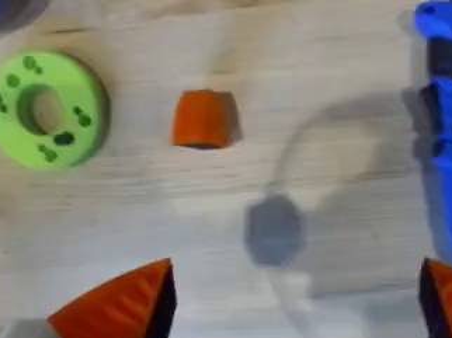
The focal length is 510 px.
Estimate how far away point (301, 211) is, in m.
0.41
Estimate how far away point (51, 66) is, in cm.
38.0
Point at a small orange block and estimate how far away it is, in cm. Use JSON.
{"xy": [201, 132], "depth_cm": 32.1}
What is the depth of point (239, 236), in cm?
41.1
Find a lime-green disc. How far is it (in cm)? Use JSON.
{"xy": [38, 70], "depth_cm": 38.3}
